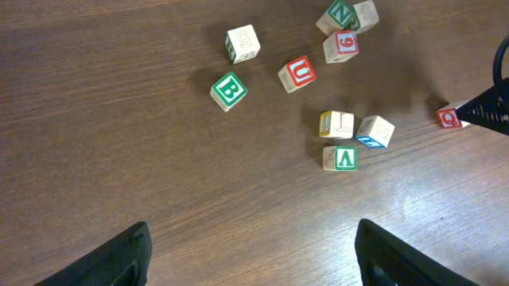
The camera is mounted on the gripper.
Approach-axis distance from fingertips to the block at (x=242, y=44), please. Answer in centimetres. 24 cm
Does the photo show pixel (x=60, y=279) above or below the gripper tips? below
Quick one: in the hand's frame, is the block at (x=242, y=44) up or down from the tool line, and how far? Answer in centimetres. up by 4 cm
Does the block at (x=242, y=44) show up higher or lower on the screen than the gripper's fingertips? higher
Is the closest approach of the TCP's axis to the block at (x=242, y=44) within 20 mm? no
